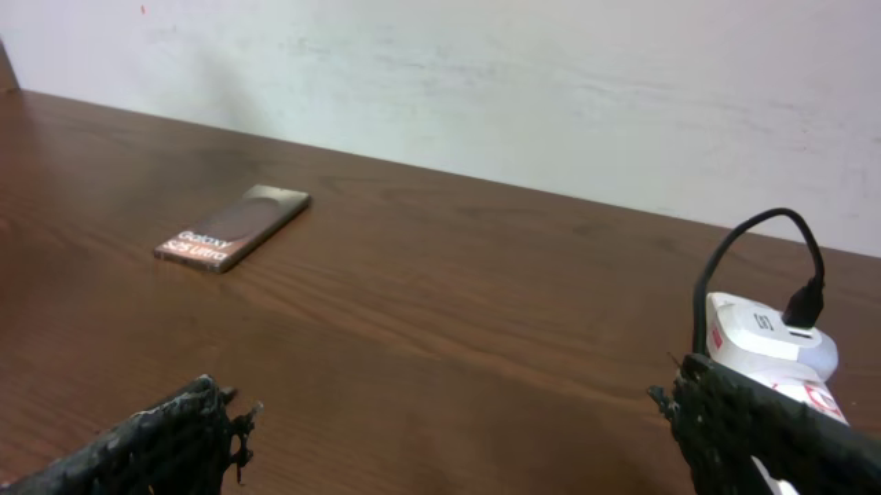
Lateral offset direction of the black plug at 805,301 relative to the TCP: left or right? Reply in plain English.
To line up with the black plug at 805,301, the gripper must shift right.
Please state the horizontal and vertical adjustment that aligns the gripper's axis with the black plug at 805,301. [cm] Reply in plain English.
The alignment correction needed for the black plug at 805,301 in the gripper frame is 24.2 centimeters to the right and 8.3 centimeters down.
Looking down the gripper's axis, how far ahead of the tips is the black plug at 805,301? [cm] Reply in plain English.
In the gripper's forward direction, the gap from the tips to the black plug at 805,301 measures 17.9 centimeters.
